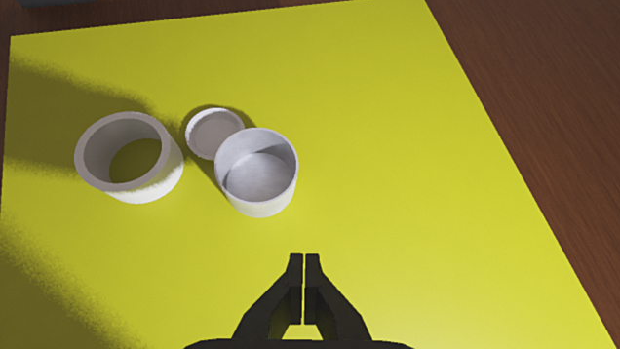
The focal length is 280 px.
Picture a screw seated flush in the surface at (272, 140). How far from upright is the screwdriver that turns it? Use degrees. 90
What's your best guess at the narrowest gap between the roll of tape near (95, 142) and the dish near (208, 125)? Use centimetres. 1.1
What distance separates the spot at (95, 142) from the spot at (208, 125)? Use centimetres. 12.1
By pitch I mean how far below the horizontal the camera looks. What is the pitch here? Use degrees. 69
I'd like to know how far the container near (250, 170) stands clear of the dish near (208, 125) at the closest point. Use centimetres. 0.5
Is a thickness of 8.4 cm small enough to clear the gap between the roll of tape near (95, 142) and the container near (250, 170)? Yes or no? No
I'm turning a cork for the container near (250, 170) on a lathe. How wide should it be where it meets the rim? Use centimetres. 8.1
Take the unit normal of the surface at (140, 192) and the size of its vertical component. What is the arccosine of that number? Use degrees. 90
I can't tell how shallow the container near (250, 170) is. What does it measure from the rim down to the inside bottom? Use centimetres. 6.1
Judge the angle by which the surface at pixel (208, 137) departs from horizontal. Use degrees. 0
